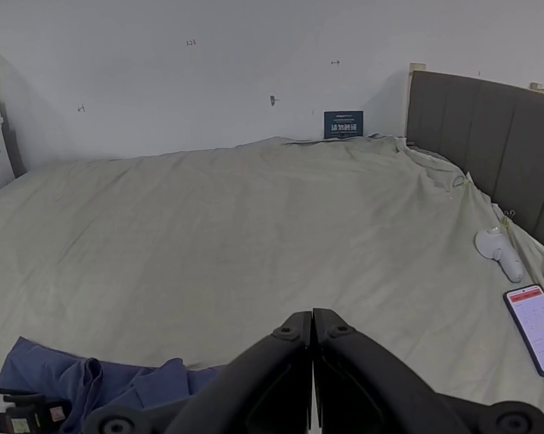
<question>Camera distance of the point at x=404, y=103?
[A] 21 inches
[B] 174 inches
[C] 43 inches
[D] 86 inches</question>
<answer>[C]</answer>
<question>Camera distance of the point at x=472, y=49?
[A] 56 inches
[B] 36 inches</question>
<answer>[B]</answer>
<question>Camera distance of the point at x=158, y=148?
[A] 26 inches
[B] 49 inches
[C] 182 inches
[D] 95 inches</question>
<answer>[B]</answer>
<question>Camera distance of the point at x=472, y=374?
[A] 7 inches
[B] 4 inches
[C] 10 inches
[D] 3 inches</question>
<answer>[C]</answer>
